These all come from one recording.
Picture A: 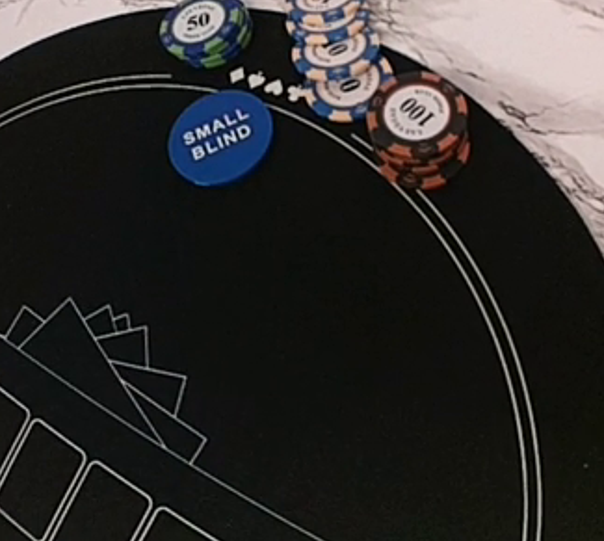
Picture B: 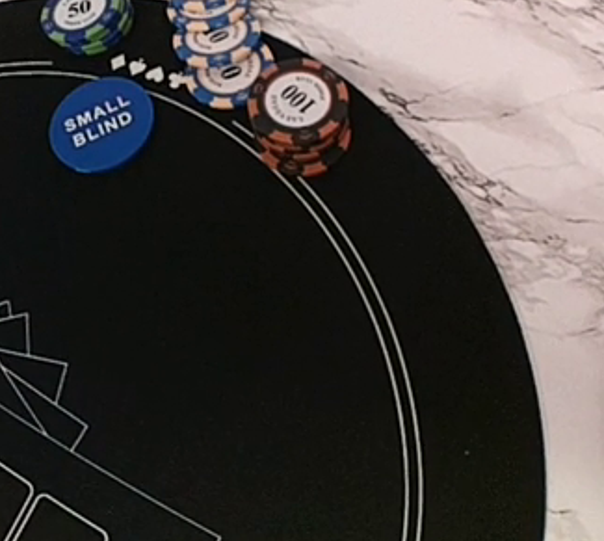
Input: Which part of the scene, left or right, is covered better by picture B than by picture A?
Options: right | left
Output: right
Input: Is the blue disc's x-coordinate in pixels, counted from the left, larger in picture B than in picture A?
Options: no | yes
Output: no
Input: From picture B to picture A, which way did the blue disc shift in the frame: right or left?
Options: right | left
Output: right
